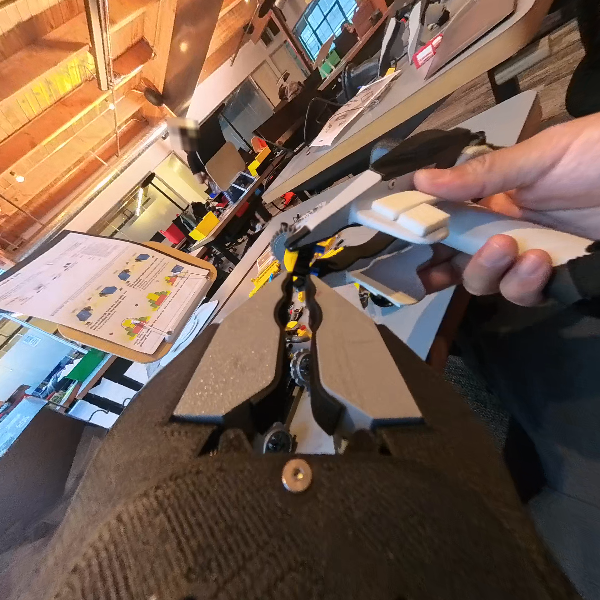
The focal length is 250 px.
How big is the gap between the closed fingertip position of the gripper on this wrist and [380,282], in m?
0.053

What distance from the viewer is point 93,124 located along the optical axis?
4852 mm

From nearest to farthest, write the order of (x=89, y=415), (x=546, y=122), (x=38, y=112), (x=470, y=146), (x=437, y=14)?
(x=470, y=146) < (x=437, y=14) < (x=546, y=122) < (x=89, y=415) < (x=38, y=112)

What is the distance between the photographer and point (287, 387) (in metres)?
0.270

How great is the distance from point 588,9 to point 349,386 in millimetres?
1148

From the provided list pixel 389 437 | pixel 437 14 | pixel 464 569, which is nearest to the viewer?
pixel 464 569

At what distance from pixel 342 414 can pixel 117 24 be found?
585.6cm

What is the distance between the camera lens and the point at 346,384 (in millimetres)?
73

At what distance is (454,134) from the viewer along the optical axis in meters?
0.148

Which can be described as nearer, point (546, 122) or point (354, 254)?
point (354, 254)

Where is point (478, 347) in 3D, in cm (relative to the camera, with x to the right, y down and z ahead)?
(20.5, 5.4, 28.9)

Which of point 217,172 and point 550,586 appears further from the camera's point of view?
point 217,172

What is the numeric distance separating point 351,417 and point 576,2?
3.723ft

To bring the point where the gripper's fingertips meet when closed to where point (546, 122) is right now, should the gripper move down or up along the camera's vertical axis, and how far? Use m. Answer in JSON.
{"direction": "up", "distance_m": 0.835}

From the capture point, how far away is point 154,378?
7.4cm

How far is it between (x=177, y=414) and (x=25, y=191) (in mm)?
6919

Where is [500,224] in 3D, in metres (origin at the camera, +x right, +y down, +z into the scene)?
(0.113, -0.043, 0.142)

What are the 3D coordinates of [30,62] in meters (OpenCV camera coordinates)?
(-3.371, -2.965, 3.149)

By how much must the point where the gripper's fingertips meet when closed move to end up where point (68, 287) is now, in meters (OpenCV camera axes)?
(-0.553, -0.015, 0.450)

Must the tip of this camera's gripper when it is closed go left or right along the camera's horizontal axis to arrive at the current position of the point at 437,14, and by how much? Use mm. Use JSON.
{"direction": "right", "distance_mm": 315}

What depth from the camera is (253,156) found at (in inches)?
183.43

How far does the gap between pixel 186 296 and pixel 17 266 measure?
438mm

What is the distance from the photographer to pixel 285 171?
90.9 cm

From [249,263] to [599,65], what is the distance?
96.8 cm

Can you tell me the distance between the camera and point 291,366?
0.265 meters

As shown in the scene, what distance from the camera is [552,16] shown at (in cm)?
68.5
